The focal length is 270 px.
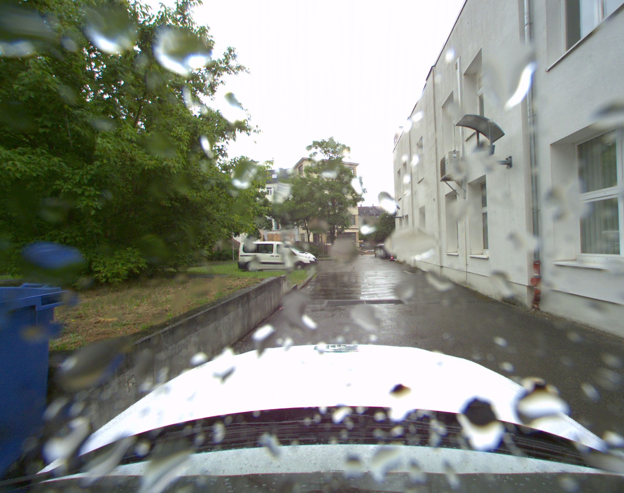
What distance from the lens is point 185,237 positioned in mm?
7448

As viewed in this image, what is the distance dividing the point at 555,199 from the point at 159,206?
28.4ft

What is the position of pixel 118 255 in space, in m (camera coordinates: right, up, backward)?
(-3.76, -0.17, -5.59)

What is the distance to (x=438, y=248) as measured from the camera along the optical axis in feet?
35.9

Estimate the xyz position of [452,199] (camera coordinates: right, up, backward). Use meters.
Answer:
(5.51, 1.83, -10.17)

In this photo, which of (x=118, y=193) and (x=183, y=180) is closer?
(x=118, y=193)

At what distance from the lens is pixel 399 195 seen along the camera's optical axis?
781 inches

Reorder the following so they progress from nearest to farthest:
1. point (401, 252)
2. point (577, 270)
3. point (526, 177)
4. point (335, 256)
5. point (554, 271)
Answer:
point (577, 270) < point (554, 271) < point (526, 177) < point (401, 252) < point (335, 256)

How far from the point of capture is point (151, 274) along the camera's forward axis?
801cm

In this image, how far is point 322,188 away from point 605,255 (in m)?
29.9

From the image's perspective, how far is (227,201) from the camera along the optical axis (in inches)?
290

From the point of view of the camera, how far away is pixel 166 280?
7.16 m

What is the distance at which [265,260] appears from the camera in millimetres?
16419

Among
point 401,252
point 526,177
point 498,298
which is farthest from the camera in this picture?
point 401,252

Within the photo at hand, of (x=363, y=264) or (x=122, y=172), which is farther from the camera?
(x=363, y=264)

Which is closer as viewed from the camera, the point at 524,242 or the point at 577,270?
the point at 577,270

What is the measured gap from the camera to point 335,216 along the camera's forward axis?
1222 inches

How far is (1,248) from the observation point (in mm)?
5016

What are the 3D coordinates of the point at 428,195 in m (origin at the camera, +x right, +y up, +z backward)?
(5.52, 2.37, -12.37)

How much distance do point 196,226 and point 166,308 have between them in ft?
11.3

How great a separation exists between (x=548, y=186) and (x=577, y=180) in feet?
1.88

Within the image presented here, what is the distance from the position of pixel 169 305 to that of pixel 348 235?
61.2 m

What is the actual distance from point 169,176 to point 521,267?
7813mm
